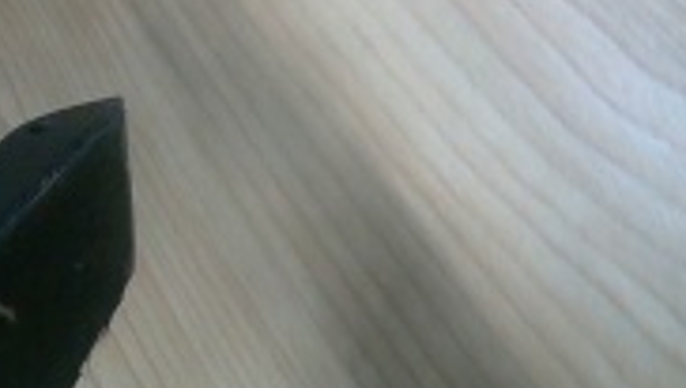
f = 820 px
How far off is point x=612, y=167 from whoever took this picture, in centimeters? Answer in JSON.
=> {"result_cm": 14.4}
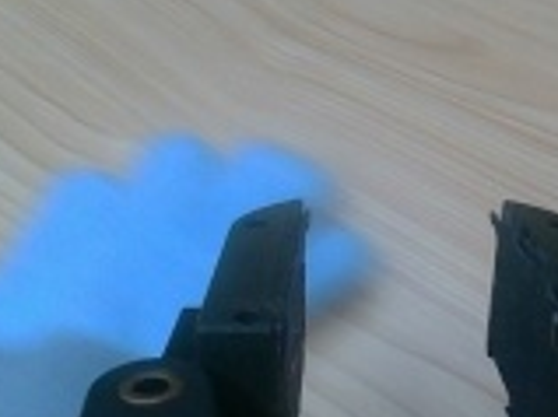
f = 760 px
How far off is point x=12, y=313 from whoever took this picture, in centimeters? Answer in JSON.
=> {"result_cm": 18.8}
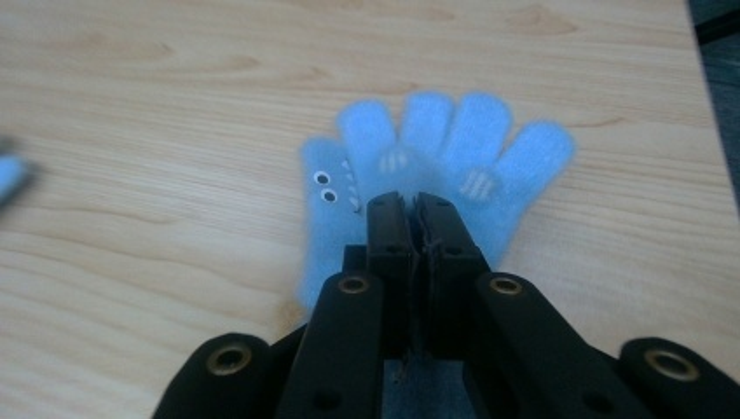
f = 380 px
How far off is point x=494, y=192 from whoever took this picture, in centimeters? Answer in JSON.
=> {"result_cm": 14.5}
